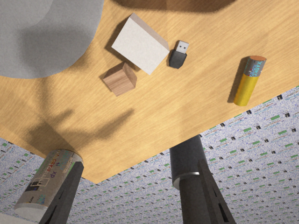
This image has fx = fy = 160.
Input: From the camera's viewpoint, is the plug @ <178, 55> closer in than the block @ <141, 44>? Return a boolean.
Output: false
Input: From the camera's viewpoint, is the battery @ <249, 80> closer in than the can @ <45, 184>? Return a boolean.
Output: true
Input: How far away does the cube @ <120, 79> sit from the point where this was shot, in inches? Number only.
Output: 7.4
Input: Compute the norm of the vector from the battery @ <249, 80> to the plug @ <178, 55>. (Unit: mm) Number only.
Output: 93
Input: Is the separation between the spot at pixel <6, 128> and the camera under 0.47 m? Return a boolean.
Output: true
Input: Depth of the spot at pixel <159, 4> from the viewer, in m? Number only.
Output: 0.163
